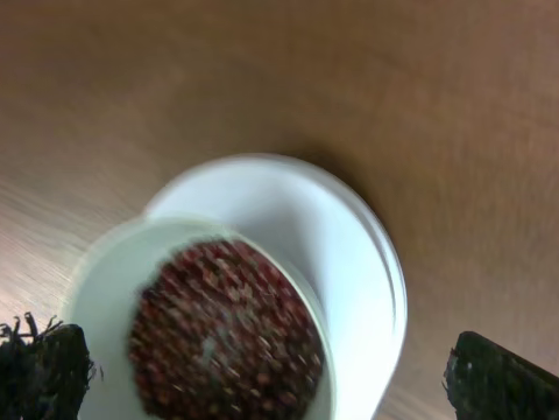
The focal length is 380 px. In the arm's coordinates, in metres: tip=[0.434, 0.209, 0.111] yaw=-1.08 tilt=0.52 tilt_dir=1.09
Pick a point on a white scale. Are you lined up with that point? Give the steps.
White scale: at (266, 194)
Where the gripper would land: (327, 288)
Offset right in the image ≈ -0.029 m
Offset up in the image ≈ 0.041 m
Image right, in the arm's axes = (cos(yaw), sin(yaw)) = (cos(-1.08), sin(-1.08)) = (0.471, -0.882)
Image up, in the arm's axes = (-sin(yaw), cos(yaw)) = (0.882, 0.471)
Move = offset right × image right + offset up × image up = -0.029 × (0.471, -0.882) + 0.041 × (0.882, 0.471) = (0.023, 0.045) m
New position = tip + move = (0.434, 0.209) + (0.023, 0.045) = (0.457, 0.254) m
Distance to move = √(0.023² + 0.045²) = 0.051 m
Lined up (within 0.02 m)? 0.051 ≥ 0.02, so no
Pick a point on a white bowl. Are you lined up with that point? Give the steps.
White bowl: at (126, 256)
Where the gripper would land: (327, 288)
Offset right in the image ≈ -0.087 m
Offset up in the image ≈ 0.014 m
Image right, in the arm's axes = (cos(yaw), sin(yaw)) = (cos(-1.08), sin(-1.08)) = (0.471, -0.882)
Image up, in the arm's axes = (-sin(yaw), cos(yaw)) = (0.882, 0.471)
Move = offset right × image right + offset up × image up = -0.087 × (0.471, -0.882) + 0.014 × (0.882, 0.471) = (-0.029, 0.083) m
New position = tip + move = (0.434, 0.209) + (-0.029, 0.083) = (0.405, 0.292) m
Distance to move = √((-0.029)² + 0.083²) = 0.088 m
Lined up (within 0.02 m)? 0.088 ≥ 0.02, so no
